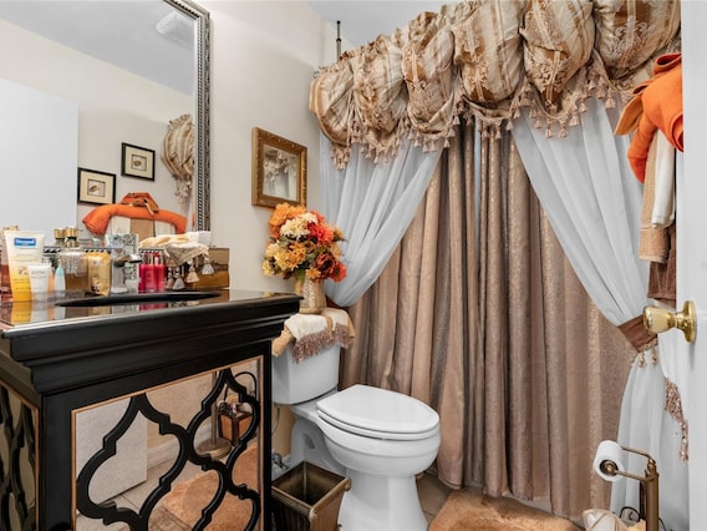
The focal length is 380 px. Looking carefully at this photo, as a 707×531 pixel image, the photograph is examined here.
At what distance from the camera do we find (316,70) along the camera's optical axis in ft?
7.22

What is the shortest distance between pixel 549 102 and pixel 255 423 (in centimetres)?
158

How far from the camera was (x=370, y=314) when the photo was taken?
2.14 m

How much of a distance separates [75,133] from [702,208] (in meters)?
1.60

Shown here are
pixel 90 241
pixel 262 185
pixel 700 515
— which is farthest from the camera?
pixel 262 185

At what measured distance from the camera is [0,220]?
3.59 ft

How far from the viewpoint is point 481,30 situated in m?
1.52

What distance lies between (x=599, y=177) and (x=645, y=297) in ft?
1.55

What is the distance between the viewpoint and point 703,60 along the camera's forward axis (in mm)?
477

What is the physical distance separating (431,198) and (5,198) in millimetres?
1607

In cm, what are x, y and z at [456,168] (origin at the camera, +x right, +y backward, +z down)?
(49, -184, -46)

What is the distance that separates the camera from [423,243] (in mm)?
1907

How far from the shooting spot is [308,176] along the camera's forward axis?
7.08 feet

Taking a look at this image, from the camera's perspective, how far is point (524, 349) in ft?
5.57

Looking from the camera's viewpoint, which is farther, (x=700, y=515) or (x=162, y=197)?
(x=162, y=197)

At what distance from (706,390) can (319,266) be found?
1428mm

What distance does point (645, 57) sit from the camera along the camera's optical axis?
136cm

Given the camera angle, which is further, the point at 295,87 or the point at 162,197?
the point at 295,87

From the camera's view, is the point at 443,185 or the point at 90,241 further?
the point at 443,185

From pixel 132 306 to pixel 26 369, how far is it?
26 cm

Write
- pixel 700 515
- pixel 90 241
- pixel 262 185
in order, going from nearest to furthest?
1. pixel 700 515
2. pixel 90 241
3. pixel 262 185

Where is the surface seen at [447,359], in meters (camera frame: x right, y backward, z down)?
(0.46, -1.88, 0.46)

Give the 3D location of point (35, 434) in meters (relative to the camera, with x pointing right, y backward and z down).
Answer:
(-0.62, -0.74, 0.33)
